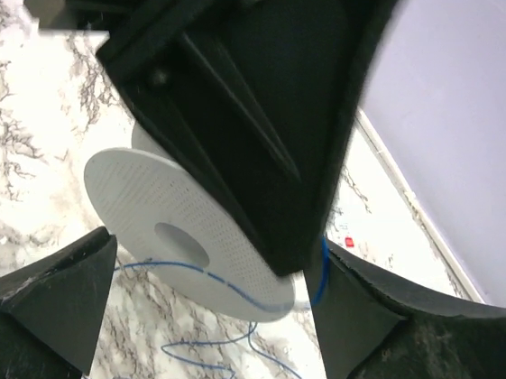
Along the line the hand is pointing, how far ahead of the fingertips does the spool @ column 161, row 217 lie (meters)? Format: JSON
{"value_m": 0.080}

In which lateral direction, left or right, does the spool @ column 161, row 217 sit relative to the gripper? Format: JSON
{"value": "left"}

